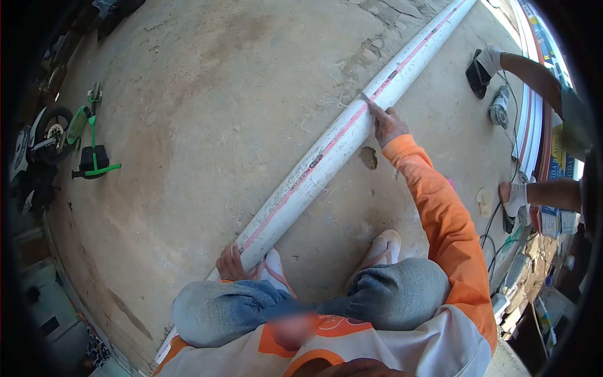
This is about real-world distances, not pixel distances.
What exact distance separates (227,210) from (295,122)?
0.325 meters

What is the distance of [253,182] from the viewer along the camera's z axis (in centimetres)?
53.9

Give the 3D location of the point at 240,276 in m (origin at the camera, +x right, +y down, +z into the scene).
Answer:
(-0.173, 0.224, 0.468)

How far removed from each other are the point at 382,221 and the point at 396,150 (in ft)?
0.806

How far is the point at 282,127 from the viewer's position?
51.5 cm

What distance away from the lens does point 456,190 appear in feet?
1.580

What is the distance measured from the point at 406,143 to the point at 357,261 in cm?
36.7

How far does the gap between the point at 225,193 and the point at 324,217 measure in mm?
303

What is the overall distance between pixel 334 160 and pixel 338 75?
0.929 ft

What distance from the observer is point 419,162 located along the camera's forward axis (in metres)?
0.327

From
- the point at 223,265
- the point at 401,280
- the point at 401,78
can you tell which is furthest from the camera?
the point at 223,265

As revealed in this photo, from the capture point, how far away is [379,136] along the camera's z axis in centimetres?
36.5

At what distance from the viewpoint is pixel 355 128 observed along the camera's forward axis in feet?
1.356

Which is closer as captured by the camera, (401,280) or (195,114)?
(401,280)

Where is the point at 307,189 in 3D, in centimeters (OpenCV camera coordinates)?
(0.7, -0.9, 43.9)

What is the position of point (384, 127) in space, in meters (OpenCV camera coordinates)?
(0.162, -0.134, 0.350)

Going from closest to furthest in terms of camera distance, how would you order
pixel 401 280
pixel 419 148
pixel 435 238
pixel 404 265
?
pixel 401 280
pixel 404 265
pixel 435 238
pixel 419 148

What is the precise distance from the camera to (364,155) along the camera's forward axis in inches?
19.96

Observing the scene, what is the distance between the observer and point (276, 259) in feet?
1.768

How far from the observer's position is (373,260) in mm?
500

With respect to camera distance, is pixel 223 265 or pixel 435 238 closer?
pixel 435 238

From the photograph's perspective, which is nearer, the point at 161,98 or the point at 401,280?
the point at 401,280

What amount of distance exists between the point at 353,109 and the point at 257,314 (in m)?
0.463
